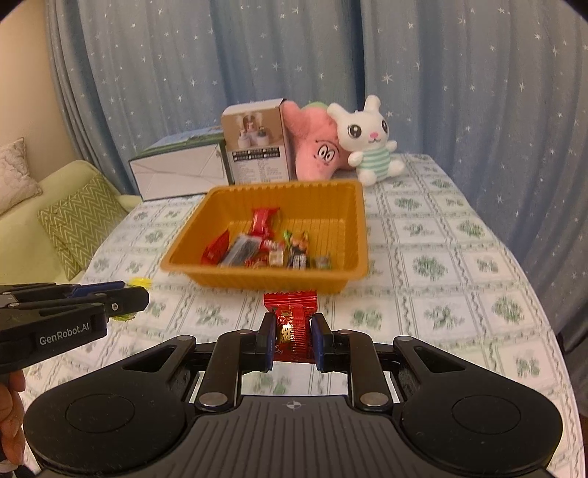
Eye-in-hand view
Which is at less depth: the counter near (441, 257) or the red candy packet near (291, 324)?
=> The red candy packet.
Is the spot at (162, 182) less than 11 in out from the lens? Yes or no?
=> No.
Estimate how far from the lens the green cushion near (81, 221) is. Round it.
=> Approx. 38 in.
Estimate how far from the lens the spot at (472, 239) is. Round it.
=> Approx. 15 in.
